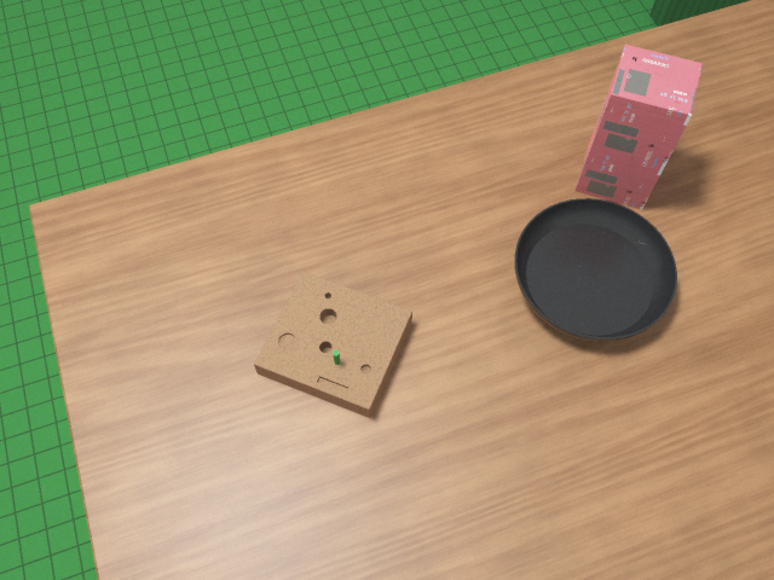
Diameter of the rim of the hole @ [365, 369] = 0.8 centimetres
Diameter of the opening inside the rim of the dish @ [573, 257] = 13.1 centimetres
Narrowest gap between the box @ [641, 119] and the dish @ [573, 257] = 2.1 centimetres
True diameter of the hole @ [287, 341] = 1.4 centimetres
